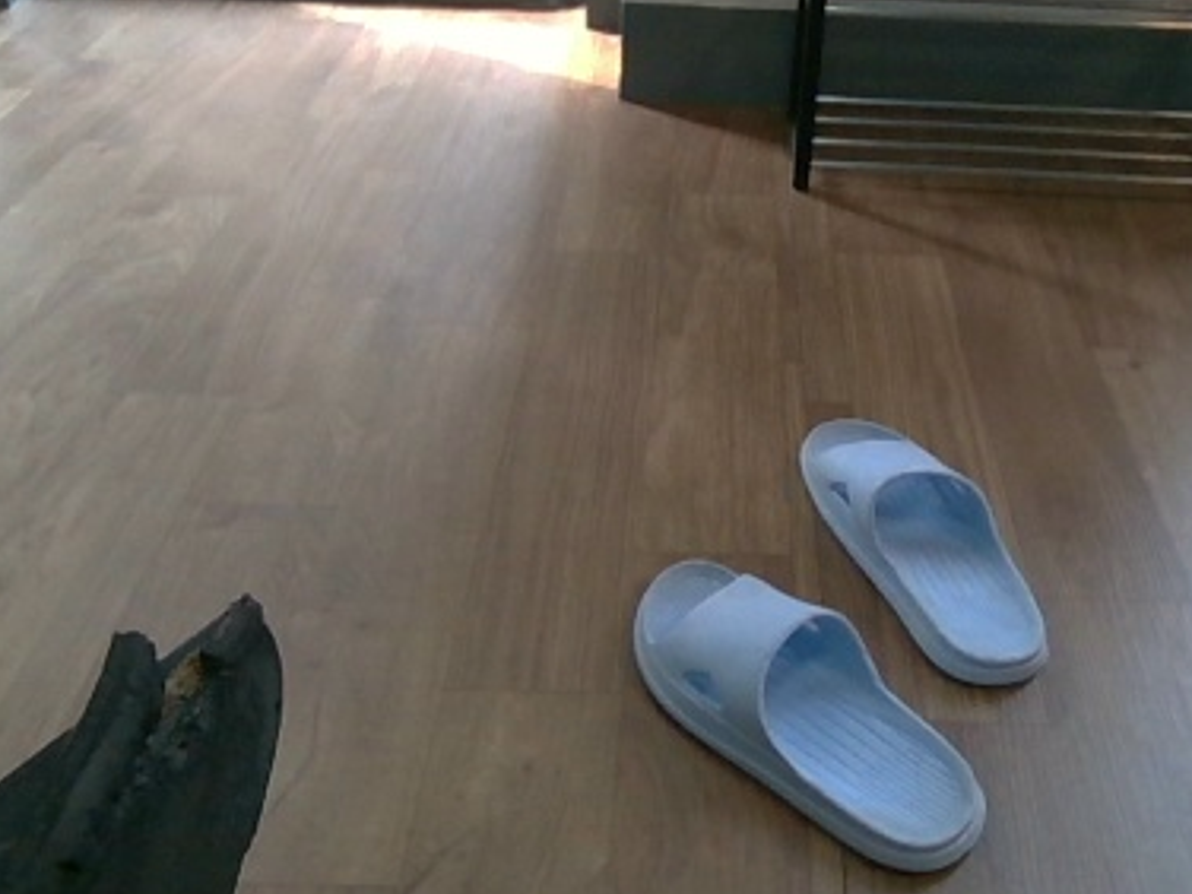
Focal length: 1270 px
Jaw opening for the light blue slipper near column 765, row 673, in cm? 9.7 cm
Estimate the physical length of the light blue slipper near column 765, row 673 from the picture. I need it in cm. 23.4 cm
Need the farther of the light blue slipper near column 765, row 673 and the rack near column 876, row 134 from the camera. the rack
